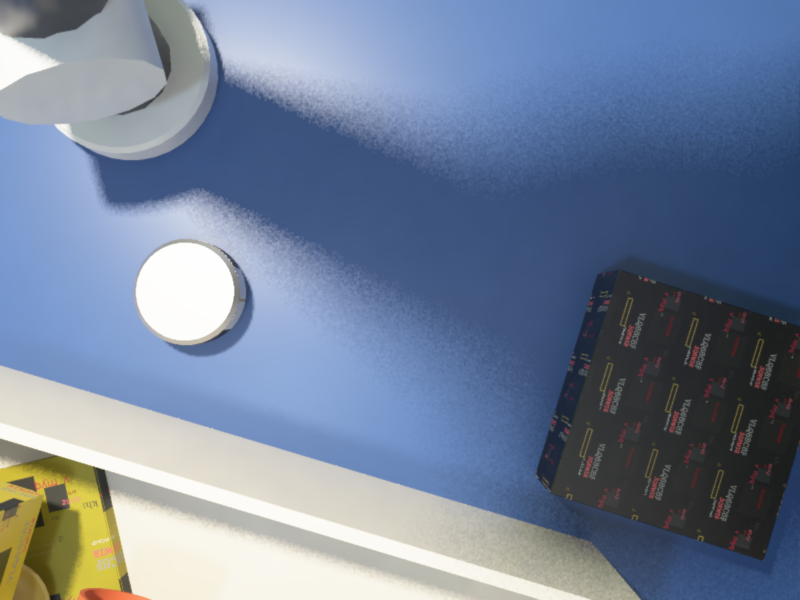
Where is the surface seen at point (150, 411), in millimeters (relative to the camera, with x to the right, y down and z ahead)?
(-207, 92, 658)

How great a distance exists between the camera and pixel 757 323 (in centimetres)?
59.5

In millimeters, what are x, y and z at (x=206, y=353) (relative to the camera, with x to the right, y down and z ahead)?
(-162, 45, 663)

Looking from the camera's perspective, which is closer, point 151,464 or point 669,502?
point 151,464

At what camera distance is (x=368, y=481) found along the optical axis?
0.64 m

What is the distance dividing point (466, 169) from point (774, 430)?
1.029 feet

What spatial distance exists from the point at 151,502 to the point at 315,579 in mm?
150

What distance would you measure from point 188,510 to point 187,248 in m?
0.22

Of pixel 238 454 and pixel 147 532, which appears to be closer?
pixel 238 454

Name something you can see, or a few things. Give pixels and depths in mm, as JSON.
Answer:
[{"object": "can", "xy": [189, 292], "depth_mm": 629}]

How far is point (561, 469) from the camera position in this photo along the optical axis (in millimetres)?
592

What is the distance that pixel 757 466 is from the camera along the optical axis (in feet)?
1.94

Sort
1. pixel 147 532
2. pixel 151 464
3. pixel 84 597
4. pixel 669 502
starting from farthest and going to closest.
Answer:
pixel 147 532 → pixel 669 502 → pixel 84 597 → pixel 151 464

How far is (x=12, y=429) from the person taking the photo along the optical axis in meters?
0.49

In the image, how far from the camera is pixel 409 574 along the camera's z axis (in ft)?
2.15

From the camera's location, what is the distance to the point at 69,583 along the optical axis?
25.09 inches

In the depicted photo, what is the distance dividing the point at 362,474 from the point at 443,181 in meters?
0.25

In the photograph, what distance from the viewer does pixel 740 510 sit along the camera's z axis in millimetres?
592
